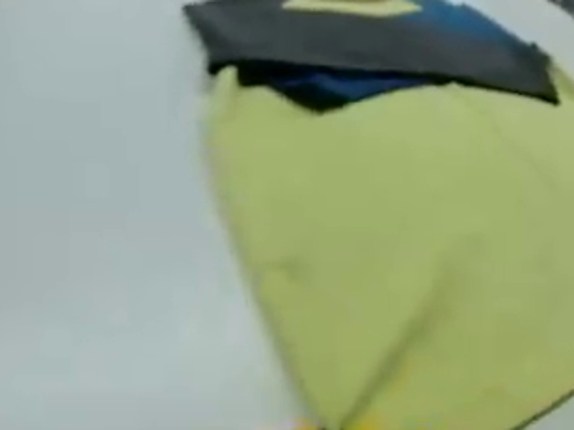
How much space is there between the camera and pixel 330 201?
0.175m

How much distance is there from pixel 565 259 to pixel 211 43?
0.262m

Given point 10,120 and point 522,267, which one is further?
point 10,120

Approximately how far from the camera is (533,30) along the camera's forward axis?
1.352ft

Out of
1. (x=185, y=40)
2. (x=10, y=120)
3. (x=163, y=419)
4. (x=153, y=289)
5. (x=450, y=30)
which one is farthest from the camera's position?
(x=450, y=30)

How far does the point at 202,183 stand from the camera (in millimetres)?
183

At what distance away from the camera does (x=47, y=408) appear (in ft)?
0.365

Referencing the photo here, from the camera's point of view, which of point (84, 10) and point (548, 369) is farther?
point (84, 10)

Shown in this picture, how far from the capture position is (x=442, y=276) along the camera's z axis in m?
0.150

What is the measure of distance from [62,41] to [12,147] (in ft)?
0.503

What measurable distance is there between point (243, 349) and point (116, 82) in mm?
202

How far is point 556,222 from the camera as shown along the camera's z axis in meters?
0.181

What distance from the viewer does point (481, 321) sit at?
0.139m

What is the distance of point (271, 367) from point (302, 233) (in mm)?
57

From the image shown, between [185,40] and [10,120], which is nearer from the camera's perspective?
[10,120]

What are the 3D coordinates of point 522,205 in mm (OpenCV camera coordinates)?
(125, -8, 185)

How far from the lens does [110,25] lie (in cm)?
31.1

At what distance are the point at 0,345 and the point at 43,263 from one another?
0.041 metres

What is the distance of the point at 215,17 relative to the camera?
0.302 meters

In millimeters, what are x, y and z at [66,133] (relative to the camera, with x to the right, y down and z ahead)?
(-132, -52, 207)

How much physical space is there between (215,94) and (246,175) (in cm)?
7.1

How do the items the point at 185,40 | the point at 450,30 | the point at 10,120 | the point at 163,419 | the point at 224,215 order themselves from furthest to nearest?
the point at 450,30, the point at 185,40, the point at 10,120, the point at 224,215, the point at 163,419

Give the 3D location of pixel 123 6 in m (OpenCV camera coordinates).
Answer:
(-0.171, -0.218, 0.344)
